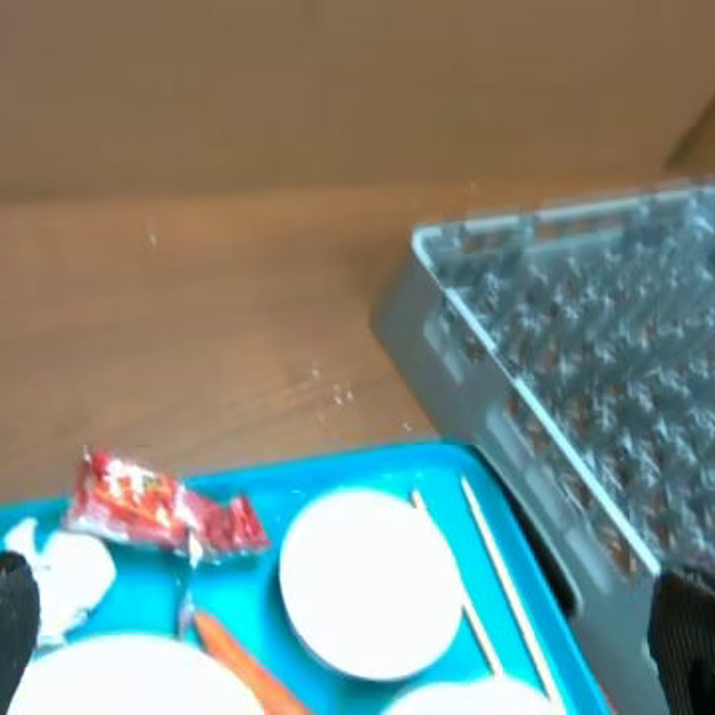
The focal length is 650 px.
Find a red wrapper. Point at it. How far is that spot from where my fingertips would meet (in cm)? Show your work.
Where the fingertips would meet: pixel (339, 587), depth ≈ 9.5 cm
Red wrapper: pixel (134, 507), depth ≈ 41.8 cm
Forward = object depth − fingertip depth = 41.8 − 9.5 = 32.3 cm
Right of the fingertips ≈ -13.6 cm
Down from the fingertips ≈ 6.2 cm
Straight-line distance = √(forward² + right² + down²) = √(32.3² + (-13.6)² + 6.2²) = 35.6 cm
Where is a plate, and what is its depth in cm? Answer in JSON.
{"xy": [368, 572], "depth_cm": 42.6}
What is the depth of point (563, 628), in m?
0.461
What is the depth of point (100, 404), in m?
0.494
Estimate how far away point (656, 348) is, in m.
0.678
